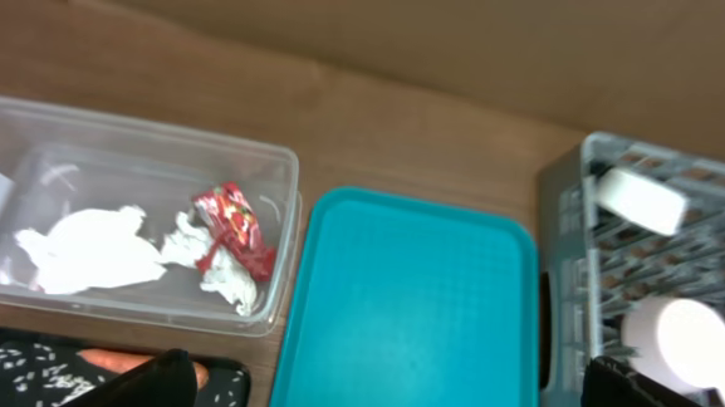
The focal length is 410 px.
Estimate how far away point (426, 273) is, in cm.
52.7
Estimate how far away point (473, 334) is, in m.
0.511
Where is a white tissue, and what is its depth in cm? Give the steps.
Position in the image: (92, 253)
Edge pixels: (83, 211), (96, 287)
Span in pixels = √((96 − 83)² + (287 − 211)²) = 77 px
Physical span ≈ 8.4 cm
Depth = focal length × physical span ÷ span in pixels = 410 × 8.4 ÷ 77 = 44.7 cm
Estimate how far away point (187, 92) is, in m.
0.551
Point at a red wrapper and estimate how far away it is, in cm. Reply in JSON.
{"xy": [223, 207], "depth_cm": 47.9}
